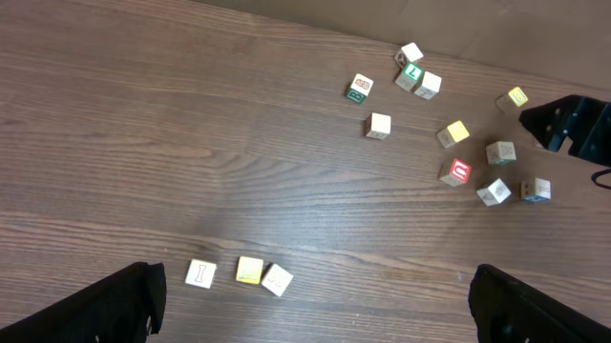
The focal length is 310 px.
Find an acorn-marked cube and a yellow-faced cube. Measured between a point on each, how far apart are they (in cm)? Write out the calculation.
Acorn-marked cube: pixel (359, 90), depth: about 48.6 cm
Yellow-faced cube: pixel (249, 265), depth: about 39.0 cm
Offset across the image: about 29.1 cm
Depth offset = 48.6 - 39.0 = 9.6 cm
Straight-line distance = sqrt(offset across the image^2 + depth offset^2) = sqrt(29.1^2 + 9.6^2) = 30.6 cm
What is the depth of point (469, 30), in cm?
51.3
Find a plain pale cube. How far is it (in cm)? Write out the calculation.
Pixel: (279, 277)
Edges: (266, 273), (287, 286)
Size in pixels = sqrt((287 - 266)^2 + (286 - 273)^2) = 25 px
Physical size: about 3.1 cm
Depth = focal length * physical size / size in pixels = 310 * 3.1 / 25 = 38.4 cm
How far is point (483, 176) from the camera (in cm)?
52.0
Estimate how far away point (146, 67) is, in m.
0.465
